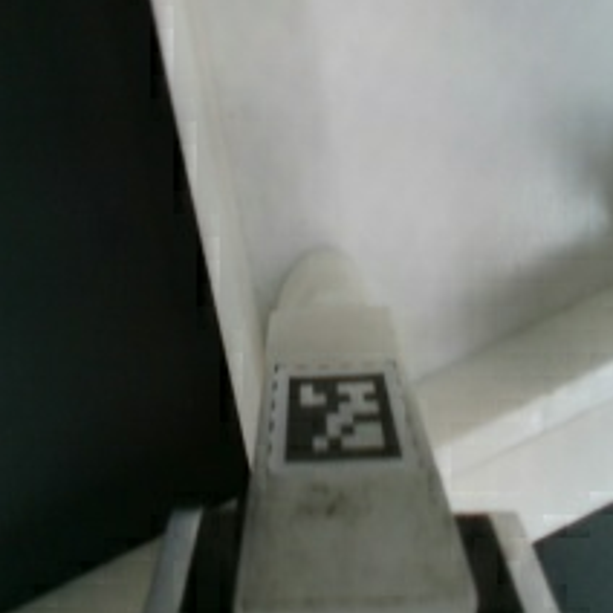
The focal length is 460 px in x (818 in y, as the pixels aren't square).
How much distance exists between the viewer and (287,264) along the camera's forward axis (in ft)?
0.48

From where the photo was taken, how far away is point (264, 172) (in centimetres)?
14.2

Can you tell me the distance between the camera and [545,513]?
0.14m

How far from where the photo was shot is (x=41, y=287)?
0.15 metres

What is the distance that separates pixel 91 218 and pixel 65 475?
5.2 centimetres

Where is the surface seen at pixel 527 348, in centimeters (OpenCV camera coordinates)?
(7.2, 0.8, 14.8)

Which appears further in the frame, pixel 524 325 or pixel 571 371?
pixel 524 325

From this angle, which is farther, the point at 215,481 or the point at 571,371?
the point at 215,481

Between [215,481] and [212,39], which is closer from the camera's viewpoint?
[212,39]

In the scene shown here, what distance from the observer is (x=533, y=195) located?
0.482 ft

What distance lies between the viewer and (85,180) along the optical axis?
0.14 m

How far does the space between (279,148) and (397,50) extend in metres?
0.04

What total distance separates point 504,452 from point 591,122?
0.07 metres

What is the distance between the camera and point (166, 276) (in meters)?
0.15

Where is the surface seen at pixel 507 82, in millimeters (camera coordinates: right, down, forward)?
(62, -39, 140)

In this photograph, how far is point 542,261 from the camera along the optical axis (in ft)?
0.49

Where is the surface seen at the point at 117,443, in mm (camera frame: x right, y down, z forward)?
(-64, 26, 157)

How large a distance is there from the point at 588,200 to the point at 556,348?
0.03 metres

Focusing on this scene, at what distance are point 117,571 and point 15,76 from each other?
0.311 ft

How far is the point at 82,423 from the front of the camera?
0.508ft

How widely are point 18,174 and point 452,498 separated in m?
0.14
